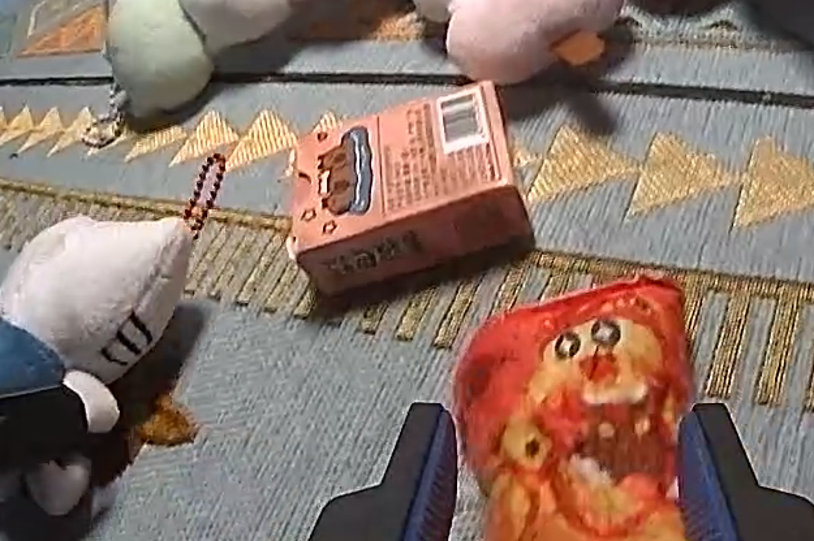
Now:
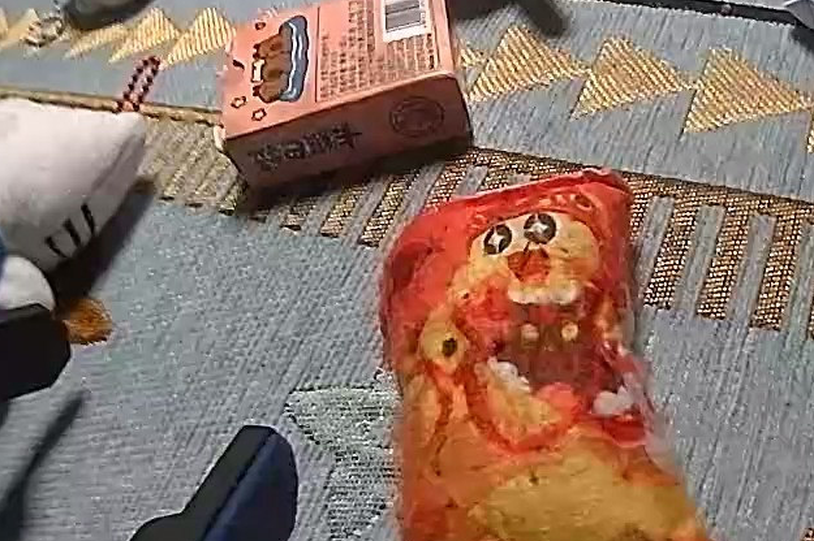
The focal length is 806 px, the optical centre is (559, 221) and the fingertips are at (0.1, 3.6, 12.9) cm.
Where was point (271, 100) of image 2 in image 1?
[340, 213]
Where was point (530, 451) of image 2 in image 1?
[617, 538]
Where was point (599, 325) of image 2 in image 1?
[666, 418]
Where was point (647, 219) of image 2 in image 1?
[703, 314]
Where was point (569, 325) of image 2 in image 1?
[641, 421]
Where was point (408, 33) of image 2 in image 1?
[467, 143]
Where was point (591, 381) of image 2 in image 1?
[664, 470]
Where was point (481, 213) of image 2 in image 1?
[549, 320]
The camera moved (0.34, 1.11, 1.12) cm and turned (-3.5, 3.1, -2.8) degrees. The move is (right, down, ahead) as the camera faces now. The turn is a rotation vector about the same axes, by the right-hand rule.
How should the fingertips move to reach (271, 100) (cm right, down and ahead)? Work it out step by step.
Match in image 1: (340, 213)
Lens distortion: too large to triangulate
Depth by eye ≈ 17.2 cm
Right of the camera ≈ -6.5 cm
Down from the camera ≈ -2.7 cm
Offset = (right, down, depth) − fingertips = (-6.5, -2.7, 17.2) − (0.1, 3.6, 12.9) = (-6.6, -6.3, 4.3) cm
Would the fingertips close on that exact spot? no
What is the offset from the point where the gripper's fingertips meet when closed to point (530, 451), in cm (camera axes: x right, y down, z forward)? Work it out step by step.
Match in image 1: (617, 538)
Lens distortion: too large to triangulate
Depth by eye ≈ 11.0 cm
Right of the camera = (x − centre x) × depth / focal length = (530 − 559) × 11.0 / 806 = -0.4 cm
Down from the camera = (y − centre y) × depth / focal length = (451 − 221) × 11.0 / 806 = 3.1 cm
Offset = (right, down, depth) − fingertips = (-0.4, 3.1, 11.0) − (0.1, 3.6, 12.9) = (-0.5, -0.5, -1.9) cm
Would the fingertips close on that exact spot? yes
